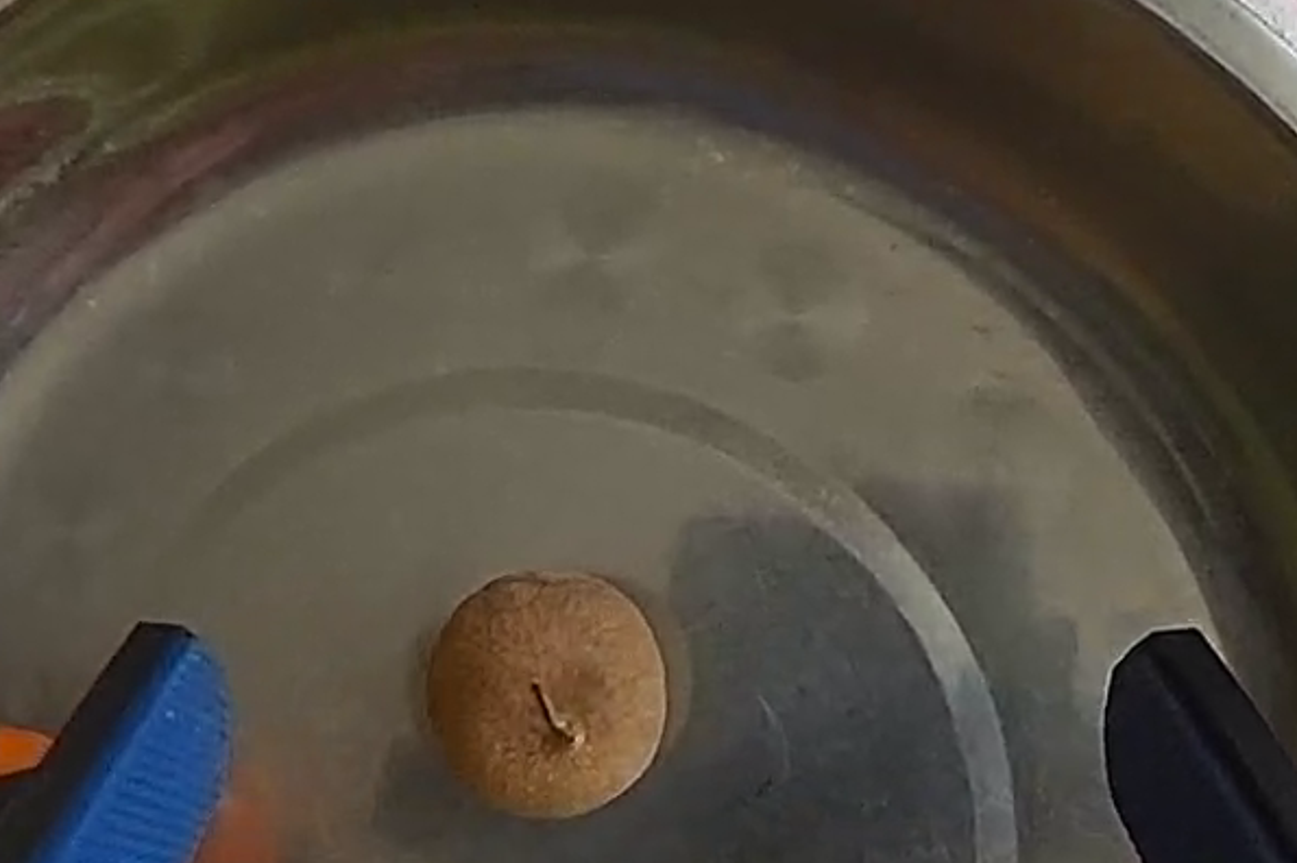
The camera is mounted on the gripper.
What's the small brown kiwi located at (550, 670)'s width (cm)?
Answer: About 2.4 cm.
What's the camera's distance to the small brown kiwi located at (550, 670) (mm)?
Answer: About 127 mm.
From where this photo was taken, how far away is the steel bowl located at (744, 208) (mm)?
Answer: About 157 mm.
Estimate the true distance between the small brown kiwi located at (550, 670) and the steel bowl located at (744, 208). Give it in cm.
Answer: About 5.9 cm.
